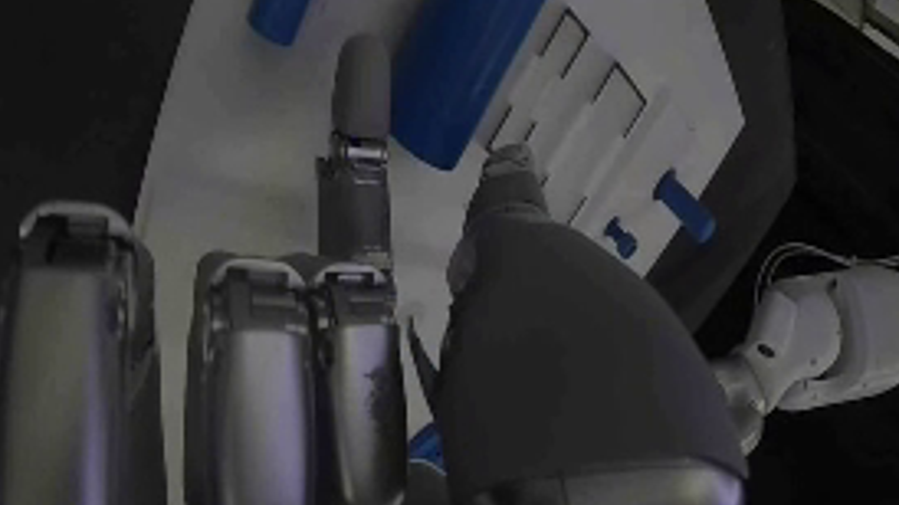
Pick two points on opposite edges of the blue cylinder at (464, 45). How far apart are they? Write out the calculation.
Actual size ≈ 3.0 cm
Edges: (414, 20), (507, 67)
Size in pixels = √((507 − 414)² + (67 − 20)²) = 104 px
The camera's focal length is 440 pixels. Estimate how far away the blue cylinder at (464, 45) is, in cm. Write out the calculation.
Depth = focal length × actual size / size in pixels = 440 × 3.0 / 104 = 12.7 cm
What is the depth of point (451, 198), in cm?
19.6
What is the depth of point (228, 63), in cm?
12.5
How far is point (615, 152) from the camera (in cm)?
23.9
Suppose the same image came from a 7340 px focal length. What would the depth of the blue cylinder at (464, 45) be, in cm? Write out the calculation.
Depth = focal length × actual size / size in pixels = 7340 × 3.0 / 104 = 211.7 cm
